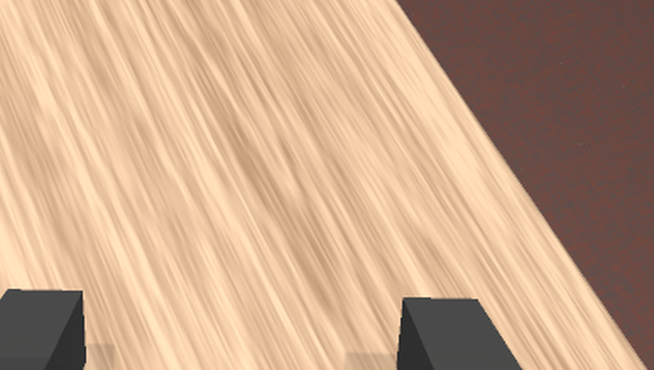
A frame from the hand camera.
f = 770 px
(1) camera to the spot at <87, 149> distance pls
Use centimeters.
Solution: Roughly 17.5 centimeters from the viewpoint.
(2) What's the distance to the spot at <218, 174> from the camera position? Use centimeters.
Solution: Estimated at 17.9 centimeters.
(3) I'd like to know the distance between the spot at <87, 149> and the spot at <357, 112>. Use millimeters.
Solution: ~67 millimeters
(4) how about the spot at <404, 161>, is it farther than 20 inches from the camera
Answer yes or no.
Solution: no
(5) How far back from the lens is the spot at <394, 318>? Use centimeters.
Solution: I'd say 17.0 centimeters.
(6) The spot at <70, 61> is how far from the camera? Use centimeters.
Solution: I'd estimate 18.6 centimeters.
